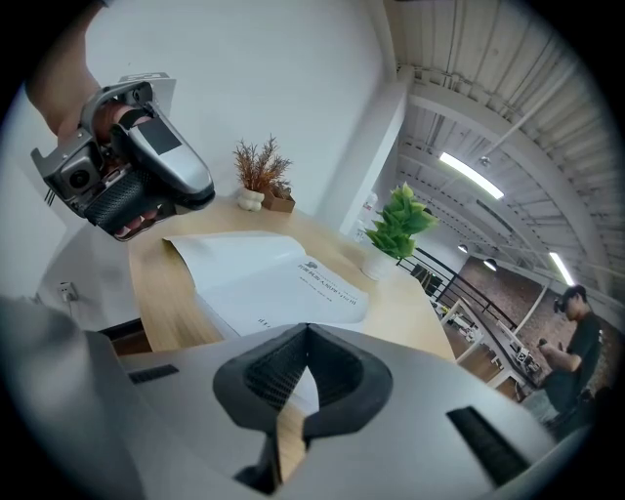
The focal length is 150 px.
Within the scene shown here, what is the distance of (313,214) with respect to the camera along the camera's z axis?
4.757 ft

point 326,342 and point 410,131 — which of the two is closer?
point 326,342

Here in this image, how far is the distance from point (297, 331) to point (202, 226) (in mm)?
337

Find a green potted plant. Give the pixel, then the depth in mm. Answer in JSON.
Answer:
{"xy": [395, 229], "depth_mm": 392}

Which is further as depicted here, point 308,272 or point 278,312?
point 308,272

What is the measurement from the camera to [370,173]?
137.3 centimetres

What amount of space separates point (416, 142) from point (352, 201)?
264.4 centimetres

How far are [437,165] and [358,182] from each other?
2.701 metres

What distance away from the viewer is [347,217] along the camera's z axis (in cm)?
149.6

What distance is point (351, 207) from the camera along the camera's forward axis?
4.719 feet

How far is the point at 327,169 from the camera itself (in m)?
1.189

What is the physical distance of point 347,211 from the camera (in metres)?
1.440

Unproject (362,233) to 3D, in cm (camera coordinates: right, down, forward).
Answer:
(83.3, -28.8, 225.0)

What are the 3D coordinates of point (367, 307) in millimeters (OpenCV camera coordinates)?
(122, 117, 292)

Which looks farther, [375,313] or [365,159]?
[365,159]

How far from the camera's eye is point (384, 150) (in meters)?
1.348

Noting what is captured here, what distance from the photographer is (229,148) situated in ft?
1.669

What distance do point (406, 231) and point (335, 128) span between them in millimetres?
1071
